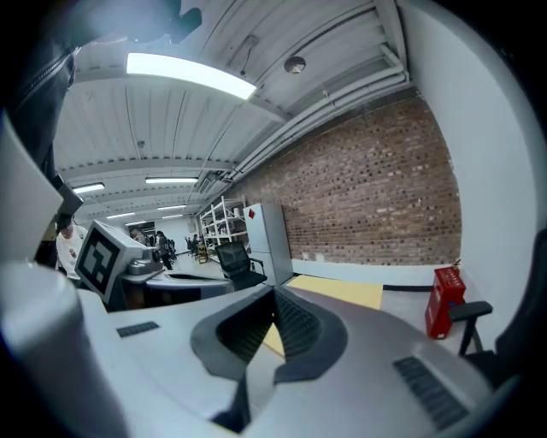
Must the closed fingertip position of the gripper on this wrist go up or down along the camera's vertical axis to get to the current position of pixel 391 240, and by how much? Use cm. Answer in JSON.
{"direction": "down", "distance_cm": 18.1}

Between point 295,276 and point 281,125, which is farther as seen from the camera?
point 295,276

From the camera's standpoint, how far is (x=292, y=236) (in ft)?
8.019

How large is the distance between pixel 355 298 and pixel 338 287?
0.148m

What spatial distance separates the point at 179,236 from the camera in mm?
4699

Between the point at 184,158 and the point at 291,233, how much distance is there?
2.790 meters

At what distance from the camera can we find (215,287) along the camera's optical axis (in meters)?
0.136

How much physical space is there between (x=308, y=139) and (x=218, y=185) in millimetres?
2988

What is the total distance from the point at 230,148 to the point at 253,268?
2.596 m

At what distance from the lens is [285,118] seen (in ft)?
5.568

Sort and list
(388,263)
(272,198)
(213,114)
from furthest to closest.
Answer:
1. (272,198)
2. (213,114)
3. (388,263)

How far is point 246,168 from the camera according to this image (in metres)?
2.783

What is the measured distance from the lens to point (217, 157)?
8.892ft

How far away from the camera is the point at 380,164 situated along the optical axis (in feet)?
4.126

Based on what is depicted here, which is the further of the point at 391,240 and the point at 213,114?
the point at 213,114

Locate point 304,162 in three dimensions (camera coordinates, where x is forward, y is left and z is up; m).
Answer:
(2.022, -0.502, 0.988)

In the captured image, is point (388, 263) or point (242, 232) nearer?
point (388, 263)

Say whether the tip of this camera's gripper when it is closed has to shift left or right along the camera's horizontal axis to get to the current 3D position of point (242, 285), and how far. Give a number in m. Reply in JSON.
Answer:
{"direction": "left", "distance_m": 0.410}

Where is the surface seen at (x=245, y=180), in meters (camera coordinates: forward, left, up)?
(3.287, 0.763, 1.112)

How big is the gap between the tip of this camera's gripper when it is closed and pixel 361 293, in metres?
0.736

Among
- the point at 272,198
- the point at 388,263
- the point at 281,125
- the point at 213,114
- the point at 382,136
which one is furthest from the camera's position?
the point at 272,198

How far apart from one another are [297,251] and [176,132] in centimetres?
296.0

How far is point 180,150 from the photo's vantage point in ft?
6.566

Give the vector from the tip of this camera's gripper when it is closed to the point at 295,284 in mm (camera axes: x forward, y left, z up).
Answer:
(753, -153, -388)

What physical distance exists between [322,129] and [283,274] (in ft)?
8.256

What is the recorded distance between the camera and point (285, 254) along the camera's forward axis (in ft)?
7.765

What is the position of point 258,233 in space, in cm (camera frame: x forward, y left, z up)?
(220.3, 27.5, -20.4)
